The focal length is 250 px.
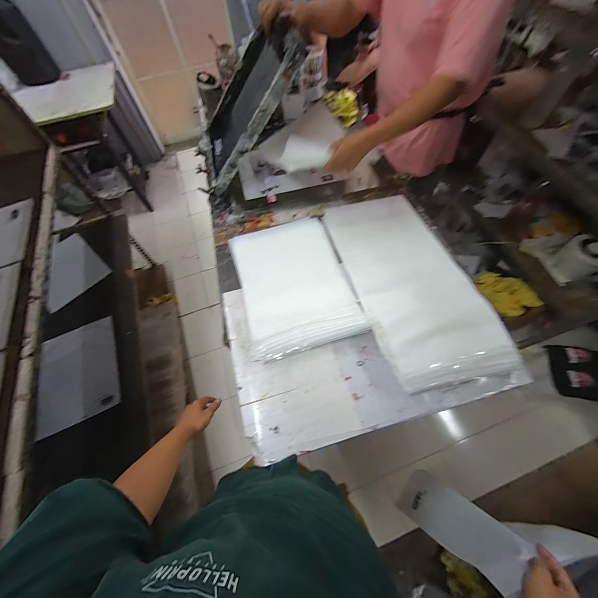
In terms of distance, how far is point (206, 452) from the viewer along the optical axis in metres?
1.215

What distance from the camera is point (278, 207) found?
938mm

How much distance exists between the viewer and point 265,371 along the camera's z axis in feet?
2.121

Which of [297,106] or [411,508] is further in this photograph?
[297,106]

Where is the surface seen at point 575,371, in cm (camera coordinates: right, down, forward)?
(124.7, 32.7, 114.7)

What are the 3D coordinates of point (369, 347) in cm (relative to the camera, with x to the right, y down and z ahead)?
(18.3, 12.5, 65.8)

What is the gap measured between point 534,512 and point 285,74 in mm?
1797

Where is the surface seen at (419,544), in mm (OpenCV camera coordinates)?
(472, 960, 995)

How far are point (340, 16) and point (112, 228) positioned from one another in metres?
1.310

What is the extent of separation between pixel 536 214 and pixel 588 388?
81.3 cm

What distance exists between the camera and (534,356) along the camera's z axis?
51.01 inches

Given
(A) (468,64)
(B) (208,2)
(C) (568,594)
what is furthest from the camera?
(B) (208,2)

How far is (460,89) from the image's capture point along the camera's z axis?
2.085ft

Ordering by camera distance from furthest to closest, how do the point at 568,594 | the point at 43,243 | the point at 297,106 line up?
the point at 297,106 → the point at 43,243 → the point at 568,594

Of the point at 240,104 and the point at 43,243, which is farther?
the point at 240,104

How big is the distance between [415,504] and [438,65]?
1164 millimetres

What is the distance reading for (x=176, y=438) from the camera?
481 mm

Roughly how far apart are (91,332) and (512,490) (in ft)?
6.313

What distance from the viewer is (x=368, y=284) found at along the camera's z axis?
72.4cm

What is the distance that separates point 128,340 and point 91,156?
132.9 centimetres

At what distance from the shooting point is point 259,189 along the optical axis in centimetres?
96.2

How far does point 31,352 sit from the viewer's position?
661 millimetres
